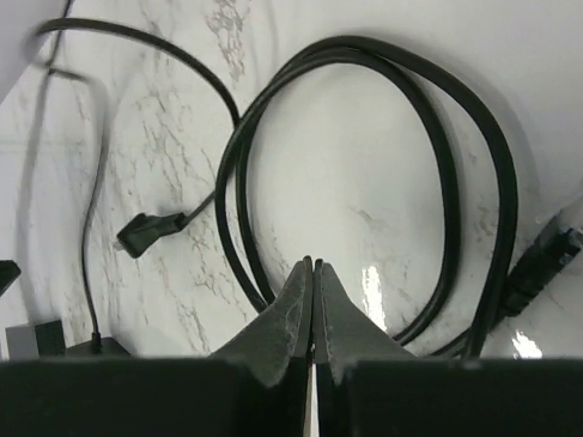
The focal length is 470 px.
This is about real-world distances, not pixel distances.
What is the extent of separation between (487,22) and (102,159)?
326 mm

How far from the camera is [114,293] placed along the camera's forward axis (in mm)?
391

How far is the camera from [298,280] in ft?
0.406

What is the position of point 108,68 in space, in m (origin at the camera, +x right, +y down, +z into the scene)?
(-0.139, -0.114, 0.361)

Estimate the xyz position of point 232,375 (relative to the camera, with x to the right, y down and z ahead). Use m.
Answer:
(-0.004, 0.011, 0.034)

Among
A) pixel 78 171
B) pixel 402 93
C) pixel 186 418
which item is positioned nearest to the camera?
pixel 186 418

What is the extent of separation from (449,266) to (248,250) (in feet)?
0.351

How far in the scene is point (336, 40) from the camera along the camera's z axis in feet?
0.592

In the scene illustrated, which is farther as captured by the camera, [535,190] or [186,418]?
[535,190]

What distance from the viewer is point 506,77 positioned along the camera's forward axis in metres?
0.137

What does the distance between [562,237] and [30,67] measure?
560 millimetres

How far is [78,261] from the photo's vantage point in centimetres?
45.2

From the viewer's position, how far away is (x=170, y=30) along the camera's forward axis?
0.285 metres

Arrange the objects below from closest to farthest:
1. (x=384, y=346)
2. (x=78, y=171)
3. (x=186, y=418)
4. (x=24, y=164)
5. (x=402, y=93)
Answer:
(x=186, y=418) < (x=384, y=346) < (x=402, y=93) < (x=78, y=171) < (x=24, y=164)

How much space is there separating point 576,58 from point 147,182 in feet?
0.885

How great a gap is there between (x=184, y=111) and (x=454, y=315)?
0.196 m

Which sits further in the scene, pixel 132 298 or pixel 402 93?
pixel 132 298

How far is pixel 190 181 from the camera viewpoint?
282 millimetres

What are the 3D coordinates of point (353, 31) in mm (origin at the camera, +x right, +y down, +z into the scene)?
(24, -73, 179)

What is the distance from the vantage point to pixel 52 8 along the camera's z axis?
42.5 centimetres

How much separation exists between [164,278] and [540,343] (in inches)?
9.55

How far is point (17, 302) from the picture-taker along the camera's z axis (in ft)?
2.177

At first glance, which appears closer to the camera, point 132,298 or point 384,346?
point 384,346
